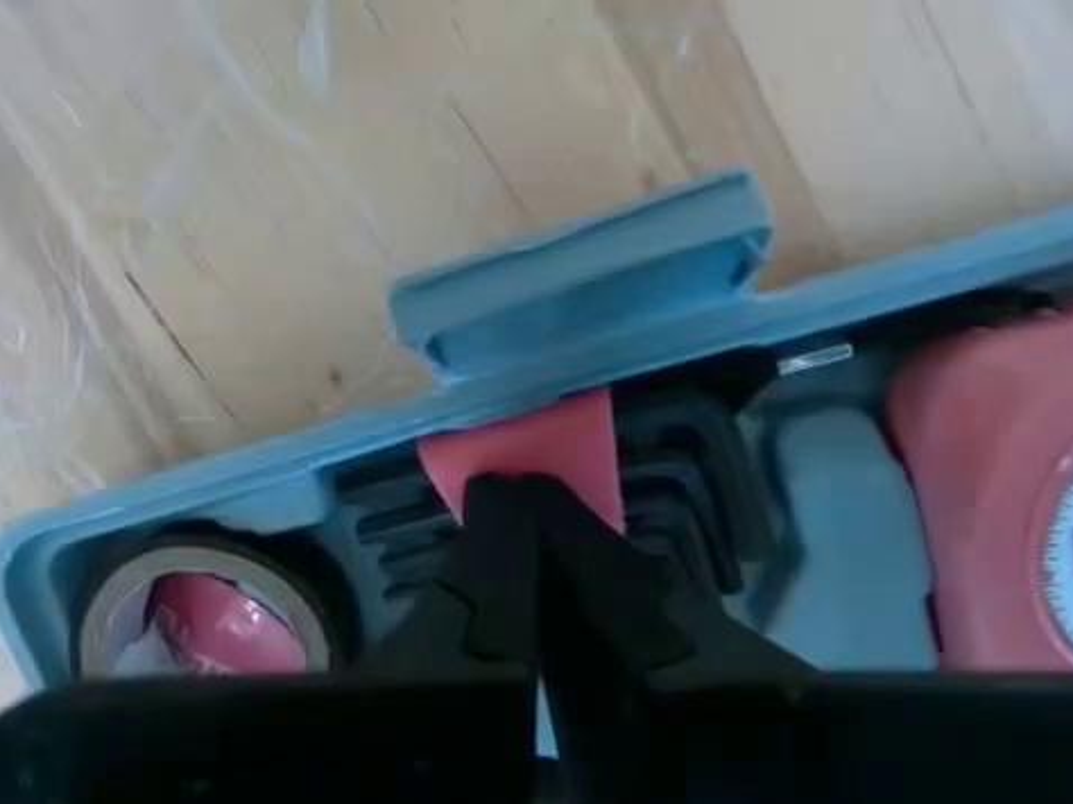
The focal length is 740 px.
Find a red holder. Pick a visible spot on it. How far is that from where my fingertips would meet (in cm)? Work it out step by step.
Where the fingertips would meet: pixel (535, 534), depth ~ 10.9 cm
Red holder: pixel (537, 438), depth ~ 10.4 cm
Forward = object depth - fingertip depth = 10.4 - 10.9 = -0.5 cm
Right of the fingertips ~ 0.0 cm
Down from the fingertips ~ -1.4 cm
Total distance = sqrt(forward**2 + right**2 + down**2) = sqrt((-0.5)**2 + 0.0**2 + (-1.4)**2) = 1.5 cm
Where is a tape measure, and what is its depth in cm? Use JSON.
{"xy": [1058, 522], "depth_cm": 8.9}
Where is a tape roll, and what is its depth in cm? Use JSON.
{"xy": [186, 623], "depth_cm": 12.2}
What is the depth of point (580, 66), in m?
0.094
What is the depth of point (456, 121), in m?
0.097
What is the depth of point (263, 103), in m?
0.099
